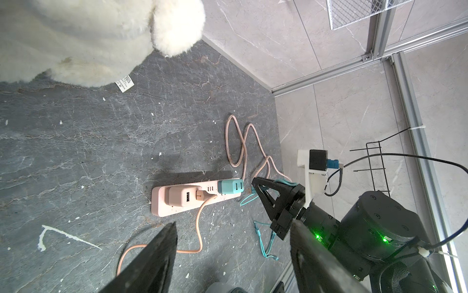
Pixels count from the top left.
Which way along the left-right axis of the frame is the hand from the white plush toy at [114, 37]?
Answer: Right.
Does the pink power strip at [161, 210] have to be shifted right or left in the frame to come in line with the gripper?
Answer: Right.
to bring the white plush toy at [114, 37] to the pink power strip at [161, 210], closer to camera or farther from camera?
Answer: Farther.
